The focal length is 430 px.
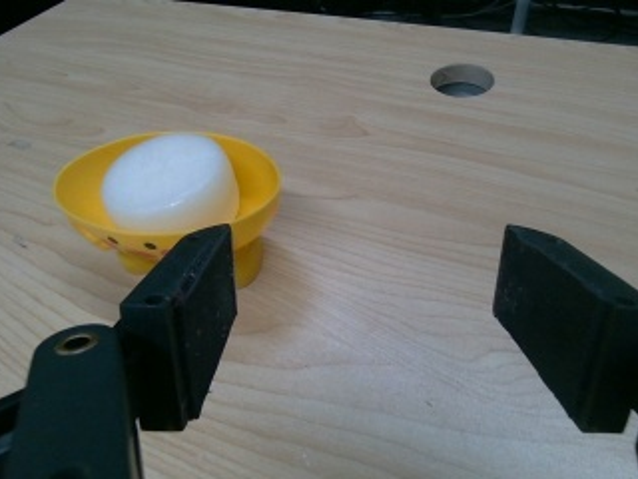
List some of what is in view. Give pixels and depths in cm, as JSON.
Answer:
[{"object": "yellow bowl", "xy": [88, 188], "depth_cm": 24.4}]

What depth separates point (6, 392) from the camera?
219mm

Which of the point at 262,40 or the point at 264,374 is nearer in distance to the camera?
the point at 264,374

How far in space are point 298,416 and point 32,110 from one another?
0.387 metres

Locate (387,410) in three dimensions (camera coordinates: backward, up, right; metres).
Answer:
(-0.188, -0.074, 0.030)

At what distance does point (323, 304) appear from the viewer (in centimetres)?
22.7

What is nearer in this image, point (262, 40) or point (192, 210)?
point (192, 210)

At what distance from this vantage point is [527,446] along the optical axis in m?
0.171

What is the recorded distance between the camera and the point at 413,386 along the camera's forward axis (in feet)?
0.633

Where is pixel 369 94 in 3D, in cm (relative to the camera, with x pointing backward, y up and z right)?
(-34.8, 11.7, 4.1)

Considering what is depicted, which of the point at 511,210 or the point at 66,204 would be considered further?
the point at 511,210

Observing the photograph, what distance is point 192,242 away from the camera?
0.094 m

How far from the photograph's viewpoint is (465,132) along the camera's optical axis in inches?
11.94

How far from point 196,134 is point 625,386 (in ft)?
0.711

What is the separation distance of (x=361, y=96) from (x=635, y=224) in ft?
0.689

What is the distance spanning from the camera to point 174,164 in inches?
8.49

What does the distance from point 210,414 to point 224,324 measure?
0.122m

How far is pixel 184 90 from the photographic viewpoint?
39.1cm
